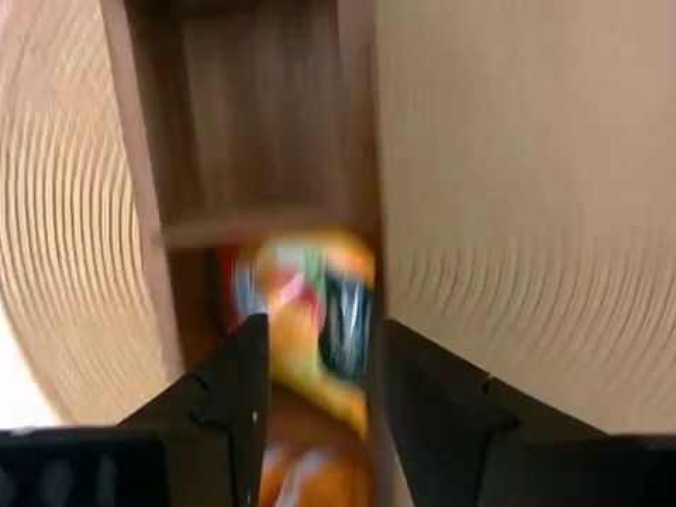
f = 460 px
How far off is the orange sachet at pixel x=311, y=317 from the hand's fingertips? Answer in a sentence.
Measured at the fingertips, my distance to the orange sachet at pixel x=311, y=317 is 0.035 meters.
